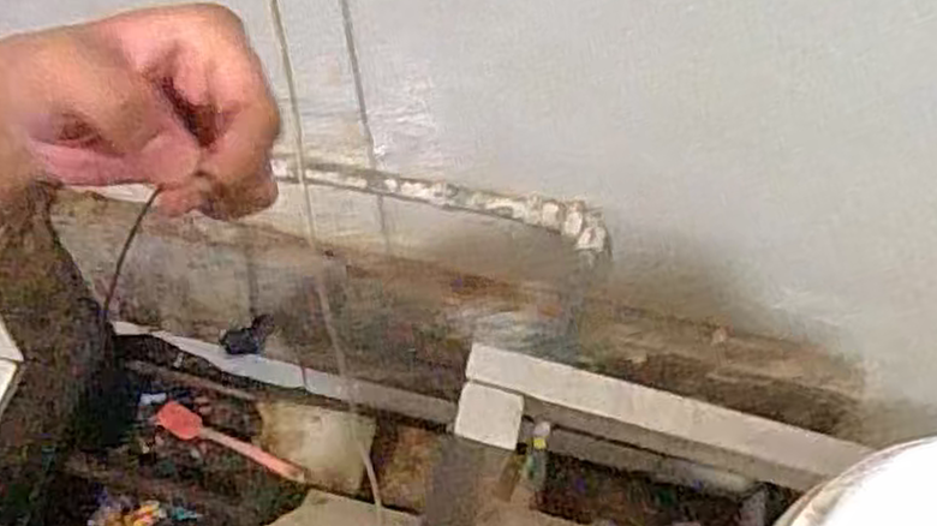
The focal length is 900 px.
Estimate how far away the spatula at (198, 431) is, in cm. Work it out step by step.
Opposite edges: (159, 406), (303, 484)
Physical size ~ 29.8 cm
Size in pixels = sqrt((303 - 159)**2 + (484 - 406)**2) = 164 px
Distance = focal length * physical size / size in pixels = 900 * 29.8 / 164 = 163.5 cm
